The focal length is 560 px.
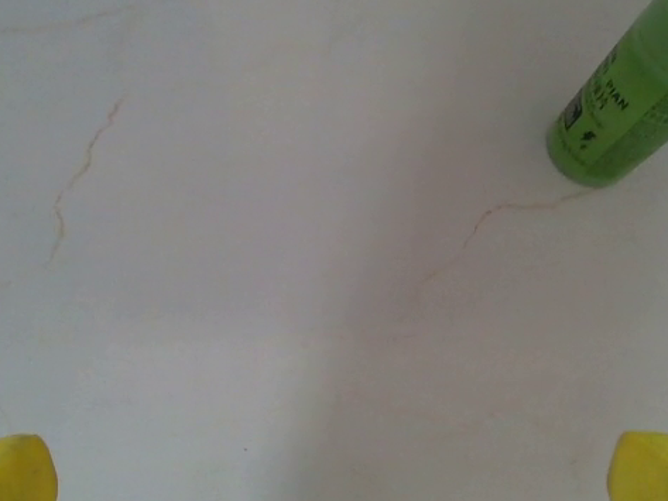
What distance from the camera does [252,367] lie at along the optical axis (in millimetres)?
258

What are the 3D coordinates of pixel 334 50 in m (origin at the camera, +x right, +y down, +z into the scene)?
(0.000, -0.119, 0.331)

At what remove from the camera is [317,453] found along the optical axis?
24.6 cm

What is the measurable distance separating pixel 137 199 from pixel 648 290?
0.27 meters

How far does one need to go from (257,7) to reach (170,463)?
262 millimetres

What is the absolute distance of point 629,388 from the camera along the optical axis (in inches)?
10.60

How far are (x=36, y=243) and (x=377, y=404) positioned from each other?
18.5cm

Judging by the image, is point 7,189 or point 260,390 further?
point 7,189

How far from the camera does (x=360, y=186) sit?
29.8 cm

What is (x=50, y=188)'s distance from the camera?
283 millimetres

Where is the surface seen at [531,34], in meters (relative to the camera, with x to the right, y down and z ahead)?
(0.123, -0.134, 0.347)

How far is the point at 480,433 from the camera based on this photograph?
256 millimetres

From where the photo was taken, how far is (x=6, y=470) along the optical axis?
3.17 inches

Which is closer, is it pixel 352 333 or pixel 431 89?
pixel 352 333

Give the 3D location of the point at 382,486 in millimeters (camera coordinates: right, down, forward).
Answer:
(21, 104, 244)

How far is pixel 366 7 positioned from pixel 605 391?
10.11 inches

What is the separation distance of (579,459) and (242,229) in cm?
19.4

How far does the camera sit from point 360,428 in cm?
25.2

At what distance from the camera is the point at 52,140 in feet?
0.96

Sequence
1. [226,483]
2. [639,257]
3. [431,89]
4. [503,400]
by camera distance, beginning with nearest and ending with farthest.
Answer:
[226,483]
[503,400]
[639,257]
[431,89]

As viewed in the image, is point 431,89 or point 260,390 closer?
point 260,390

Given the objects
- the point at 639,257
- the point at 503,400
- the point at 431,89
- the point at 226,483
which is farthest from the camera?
the point at 431,89

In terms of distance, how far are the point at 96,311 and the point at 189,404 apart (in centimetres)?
6.4
